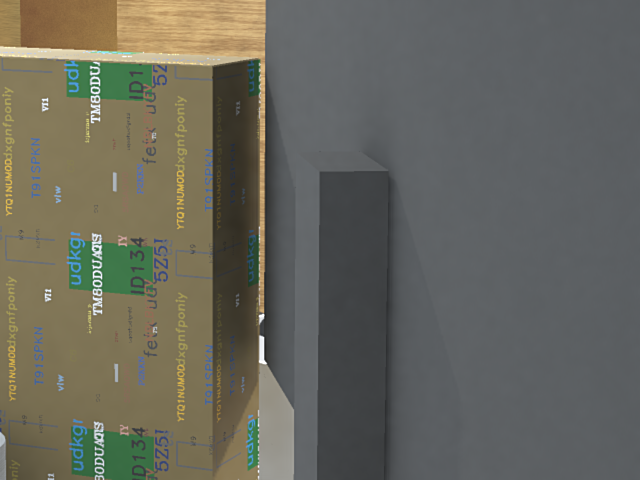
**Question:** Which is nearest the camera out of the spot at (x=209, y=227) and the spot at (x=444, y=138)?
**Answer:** The spot at (x=444, y=138)

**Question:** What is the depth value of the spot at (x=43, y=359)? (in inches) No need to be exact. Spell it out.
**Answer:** Forty-one inches

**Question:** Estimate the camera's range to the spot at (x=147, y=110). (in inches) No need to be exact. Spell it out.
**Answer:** Thirty-nine inches

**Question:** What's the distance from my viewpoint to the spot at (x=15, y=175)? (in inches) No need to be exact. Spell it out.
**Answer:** Forty inches

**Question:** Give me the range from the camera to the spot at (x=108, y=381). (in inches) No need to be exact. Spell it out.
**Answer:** Forty inches

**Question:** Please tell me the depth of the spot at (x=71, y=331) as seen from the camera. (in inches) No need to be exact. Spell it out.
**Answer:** Forty inches

